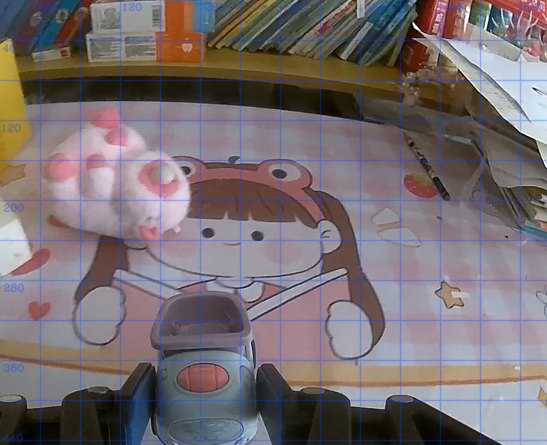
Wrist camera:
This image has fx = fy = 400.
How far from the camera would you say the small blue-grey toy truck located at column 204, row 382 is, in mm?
115
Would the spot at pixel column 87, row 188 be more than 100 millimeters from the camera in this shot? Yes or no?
yes
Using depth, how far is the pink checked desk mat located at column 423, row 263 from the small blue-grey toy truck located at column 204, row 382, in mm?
244
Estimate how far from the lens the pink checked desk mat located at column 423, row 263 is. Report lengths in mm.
312
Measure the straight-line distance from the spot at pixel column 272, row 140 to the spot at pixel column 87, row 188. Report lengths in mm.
219
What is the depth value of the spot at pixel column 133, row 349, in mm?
220
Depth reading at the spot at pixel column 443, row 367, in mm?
242
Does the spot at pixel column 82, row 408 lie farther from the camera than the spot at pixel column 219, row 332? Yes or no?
no
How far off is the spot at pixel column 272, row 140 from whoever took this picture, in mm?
414
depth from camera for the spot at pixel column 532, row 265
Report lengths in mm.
337
